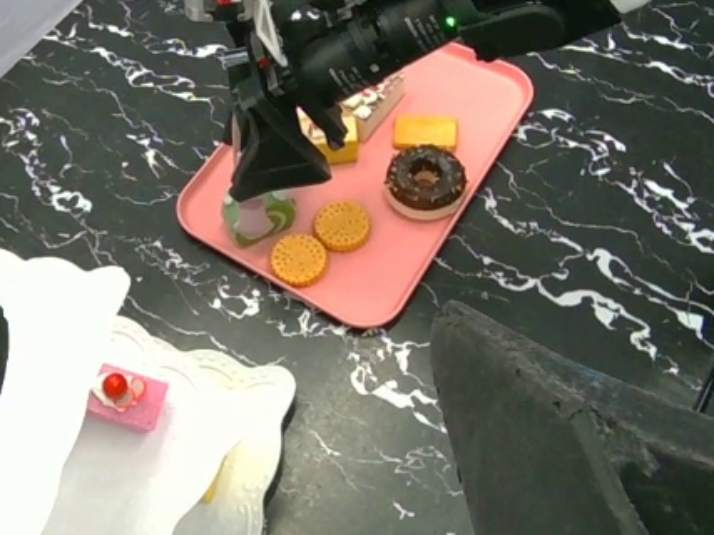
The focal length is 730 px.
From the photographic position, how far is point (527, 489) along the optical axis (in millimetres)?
110

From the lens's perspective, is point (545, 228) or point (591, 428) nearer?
point (591, 428)

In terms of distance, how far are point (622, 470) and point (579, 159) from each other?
0.625 meters

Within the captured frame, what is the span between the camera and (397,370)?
0.584m

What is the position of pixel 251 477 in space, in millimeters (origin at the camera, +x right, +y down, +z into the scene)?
(-77, 151, 526)

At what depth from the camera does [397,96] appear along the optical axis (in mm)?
683

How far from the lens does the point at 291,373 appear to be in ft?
1.902

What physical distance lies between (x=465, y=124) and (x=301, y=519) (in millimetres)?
376

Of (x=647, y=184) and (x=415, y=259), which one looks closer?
(x=415, y=259)

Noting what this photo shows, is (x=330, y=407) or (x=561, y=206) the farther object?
(x=561, y=206)

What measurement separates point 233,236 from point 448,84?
0.262 m

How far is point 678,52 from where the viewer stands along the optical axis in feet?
2.406

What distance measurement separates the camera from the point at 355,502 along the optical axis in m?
0.538

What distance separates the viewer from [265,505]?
533 mm

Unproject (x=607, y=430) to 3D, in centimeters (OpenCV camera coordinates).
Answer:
(2.8, 1.8, 9.0)

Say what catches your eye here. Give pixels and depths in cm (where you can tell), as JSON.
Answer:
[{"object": "cherry", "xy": [114, 385]}, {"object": "chocolate donut", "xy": [422, 176], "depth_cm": 63.9}, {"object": "orange block", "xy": [425, 131], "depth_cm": 67.3}]

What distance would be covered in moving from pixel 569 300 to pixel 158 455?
359mm

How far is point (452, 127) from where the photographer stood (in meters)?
0.674
